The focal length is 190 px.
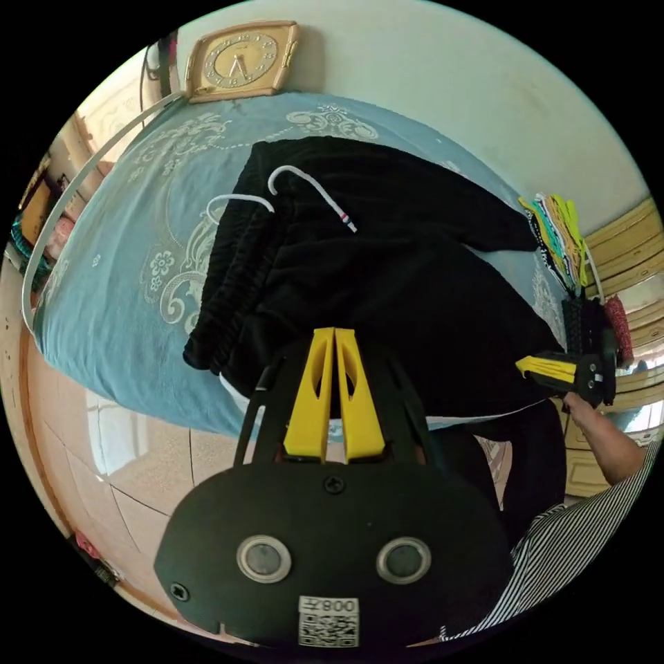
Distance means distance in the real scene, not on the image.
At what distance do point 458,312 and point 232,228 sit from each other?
46.8 centimetres

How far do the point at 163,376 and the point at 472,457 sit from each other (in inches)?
24.36

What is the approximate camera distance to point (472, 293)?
0.378 meters

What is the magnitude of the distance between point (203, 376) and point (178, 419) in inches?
3.86

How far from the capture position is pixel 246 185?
29.5 centimetres

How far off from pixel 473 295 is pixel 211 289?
52.4 centimetres

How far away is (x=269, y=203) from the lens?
0.287 m

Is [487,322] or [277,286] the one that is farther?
[487,322]

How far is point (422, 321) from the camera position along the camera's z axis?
33.7 centimetres

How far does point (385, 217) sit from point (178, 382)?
498 mm

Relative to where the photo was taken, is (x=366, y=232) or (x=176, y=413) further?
(x=366, y=232)

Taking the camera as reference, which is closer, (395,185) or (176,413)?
(176,413)

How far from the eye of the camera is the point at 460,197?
44.5 cm

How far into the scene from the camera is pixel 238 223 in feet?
0.930

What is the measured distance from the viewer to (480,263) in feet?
1.322

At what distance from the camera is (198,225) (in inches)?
11.37

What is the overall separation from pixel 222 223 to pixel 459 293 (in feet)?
1.634

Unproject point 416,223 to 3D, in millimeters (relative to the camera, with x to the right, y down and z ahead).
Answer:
(185, -260, 376)

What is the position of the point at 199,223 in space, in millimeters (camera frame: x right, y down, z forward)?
(-270, -229, 290)

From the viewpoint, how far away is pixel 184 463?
819 mm

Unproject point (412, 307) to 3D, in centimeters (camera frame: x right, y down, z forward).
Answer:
(14.2, -5.7, 33.8)
